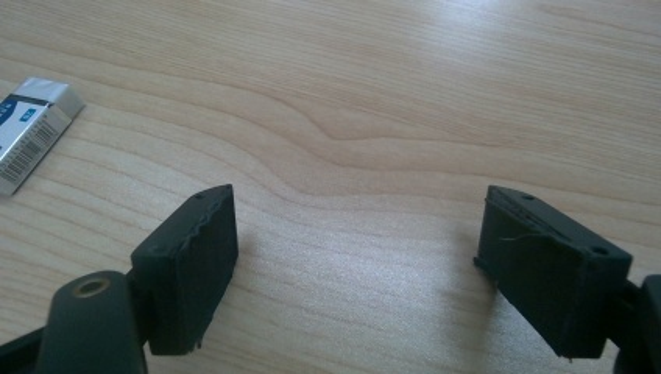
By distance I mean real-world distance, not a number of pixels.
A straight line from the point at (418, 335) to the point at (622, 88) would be 0.134 metres long.
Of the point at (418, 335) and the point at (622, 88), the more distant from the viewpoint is the point at (622, 88).
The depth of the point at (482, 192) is 0.114 metres.
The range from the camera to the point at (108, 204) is 0.112 metres.
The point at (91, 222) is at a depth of 0.109 metres.
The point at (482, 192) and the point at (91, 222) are 0.129 metres apart.
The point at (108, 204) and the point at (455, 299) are 0.114 metres apart.
